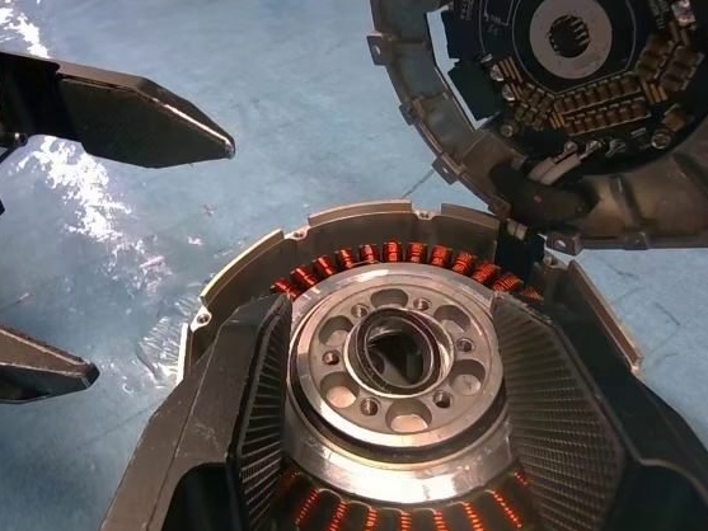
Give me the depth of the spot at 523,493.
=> Looks like 0.089 m.
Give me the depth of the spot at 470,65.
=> Looks like 0.111 m.
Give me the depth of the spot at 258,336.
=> Looks like 0.087 m.
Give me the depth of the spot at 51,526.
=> Looks like 0.116 m.
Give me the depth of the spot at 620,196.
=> Looks like 0.100 m.
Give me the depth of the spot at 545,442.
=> Looks like 0.083 m.
